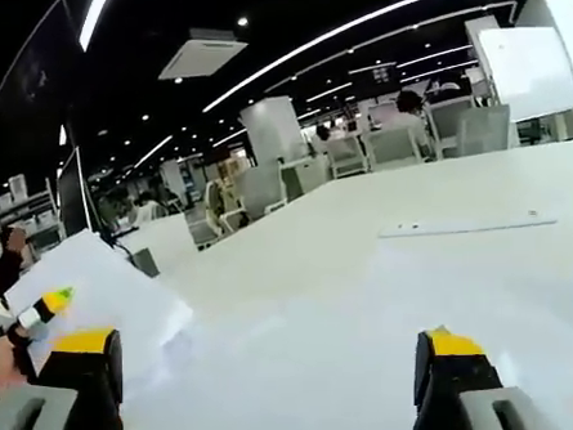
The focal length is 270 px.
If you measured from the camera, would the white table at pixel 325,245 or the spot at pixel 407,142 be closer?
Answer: The white table at pixel 325,245.
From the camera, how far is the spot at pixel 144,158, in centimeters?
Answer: The depth is 469.3 centimeters.
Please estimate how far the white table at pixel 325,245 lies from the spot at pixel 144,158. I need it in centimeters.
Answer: I get 521.0 centimeters.
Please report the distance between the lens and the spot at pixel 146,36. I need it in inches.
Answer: 90.0 inches or so.
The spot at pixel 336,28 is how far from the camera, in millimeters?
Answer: Estimated at 3344 millimeters.
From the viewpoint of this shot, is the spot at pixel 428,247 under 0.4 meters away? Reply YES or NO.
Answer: YES
